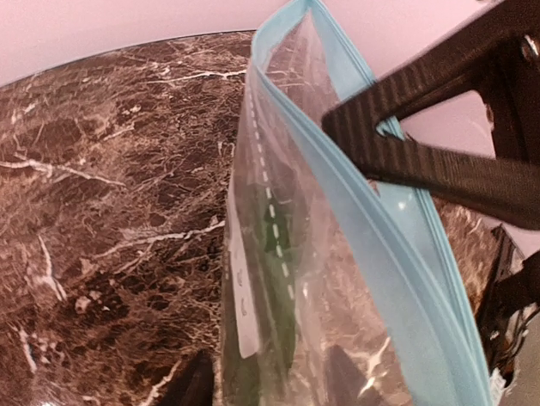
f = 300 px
<question>Report the depth value at the surface at (x=475, y=66).</question>
<answer>Roughly 6.3 cm</answer>
<question>Estimate, in the real 3D scene, the distance from the surface at (x=475, y=66) to the surface at (x=202, y=102).</question>
<answer>Roughly 38.6 cm</answer>
<question>I want to know how far the surface at (x=94, y=140) is from the surface at (x=481, y=295).</question>
<answer>Roughly 60.5 cm</answer>
<question>How far is the surface at (x=81, y=175) from where the picture was taken?</question>
<answer>Roughly 27.5 cm</answer>
<question>Measure how far the surface at (x=81, y=175) and the surface at (x=185, y=189) are from each other.</question>
<answer>Roughly 12.0 cm</answer>
<question>whether the surface at (x=202, y=102) is farther from the viewer than the surface at (x=197, y=193)
Return a boolean.</question>
<answer>True</answer>
<question>How do the surface at (x=185, y=189) and the surface at (x=481, y=295) compare, which is closer to the camera?</question>
<answer>The surface at (x=185, y=189)</answer>
<question>distance from camera to the surface at (x=94, y=140)?</question>
<answer>Roughly 30.4 cm</answer>
